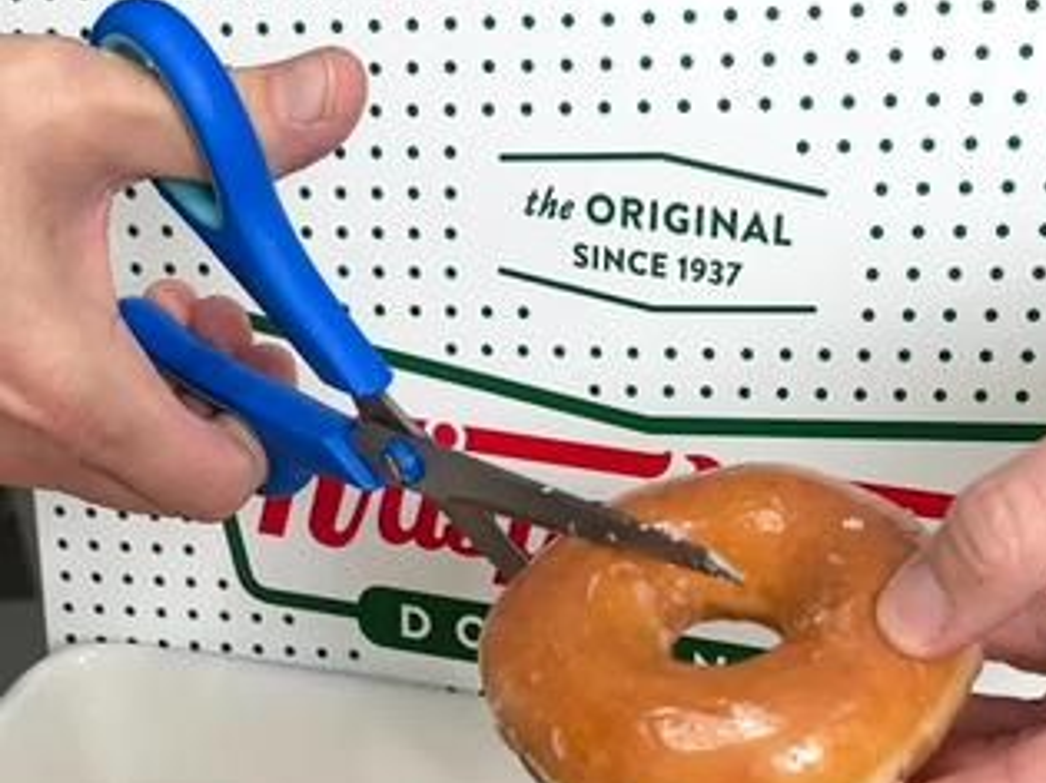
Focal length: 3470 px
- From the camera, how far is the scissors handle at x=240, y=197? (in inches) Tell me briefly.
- I'd estimate 26.0 in.
